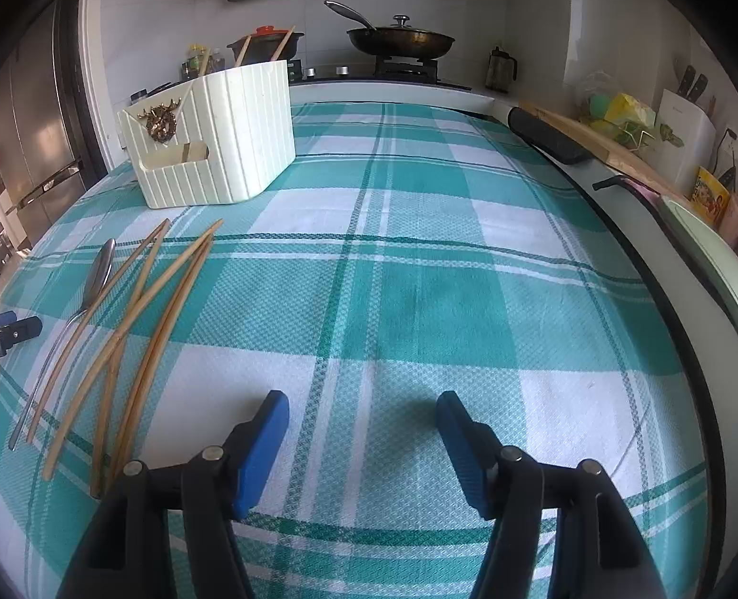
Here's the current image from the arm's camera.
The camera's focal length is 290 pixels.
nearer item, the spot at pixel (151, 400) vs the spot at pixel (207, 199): the spot at pixel (151, 400)
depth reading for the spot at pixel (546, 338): 6 inches
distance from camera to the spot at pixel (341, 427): 4 inches
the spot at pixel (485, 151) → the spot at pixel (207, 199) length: 14 inches
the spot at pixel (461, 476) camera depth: 3 inches
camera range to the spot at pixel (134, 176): 14 inches
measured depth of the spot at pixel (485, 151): 14 inches
